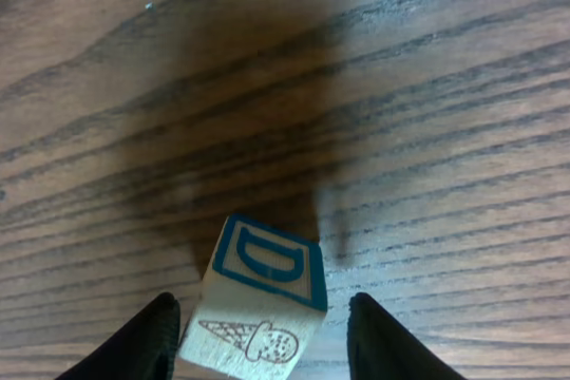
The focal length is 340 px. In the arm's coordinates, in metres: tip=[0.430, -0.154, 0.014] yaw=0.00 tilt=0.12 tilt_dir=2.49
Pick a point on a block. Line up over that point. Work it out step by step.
Block: pixel (255, 320)
Spot straight below the gripper: (255, 312)
Gap right in the picture: about 0.001 m
Gap up in the picture: about 0.010 m, ignoring height (the point only appears below the landing spot because of the viewpoint)
Picture right, in the arm's axes = (cos(yaw), sin(yaw)) = (cos(0.00), sin(0.00)) = (1.000, 0.000)
Picture up, in the arm's axes = (-sin(yaw), cos(yaw)) = (0.000, 1.000)
Move = gap right * picture right + gap up * picture up = 0.001 * (1.000, 0.000) + 0.010 * (0.000, 1.000) = (0.001, 0.010) m
Goal = tip + move = (0.430, -0.154) + (0.001, 0.010) = (0.431, -0.144) m
Distance to move = sqrt(0.001^2 + 0.010^2) = 0.010 m
Lined up before the move (within 0.02 m)? 0.010 < 0.02, so yes
